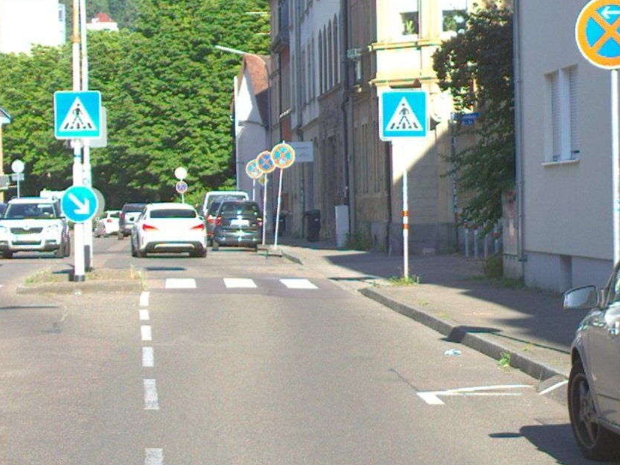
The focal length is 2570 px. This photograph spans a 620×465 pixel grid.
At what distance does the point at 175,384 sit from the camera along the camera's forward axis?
69.6 feet

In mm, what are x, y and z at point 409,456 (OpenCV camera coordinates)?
(603, 1343, 15480)

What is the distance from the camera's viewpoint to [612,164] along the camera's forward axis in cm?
3323

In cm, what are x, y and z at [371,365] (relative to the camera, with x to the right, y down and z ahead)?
(57, 122, 2375)

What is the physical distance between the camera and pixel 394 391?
2049 cm

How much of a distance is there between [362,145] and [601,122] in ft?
151

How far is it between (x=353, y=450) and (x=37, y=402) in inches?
168

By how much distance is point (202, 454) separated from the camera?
50.7 ft

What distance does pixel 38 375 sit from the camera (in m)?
22.1

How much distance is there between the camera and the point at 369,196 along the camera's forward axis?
7523 cm

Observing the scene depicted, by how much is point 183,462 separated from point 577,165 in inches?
844

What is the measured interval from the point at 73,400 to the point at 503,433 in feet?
12.9

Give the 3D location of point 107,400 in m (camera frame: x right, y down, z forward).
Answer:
(-1.54, 1.27, 19.45)

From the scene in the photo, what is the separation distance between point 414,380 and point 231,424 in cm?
452

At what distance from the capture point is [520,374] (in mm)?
22334

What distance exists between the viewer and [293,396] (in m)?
20.1

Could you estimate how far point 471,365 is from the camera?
77.4ft
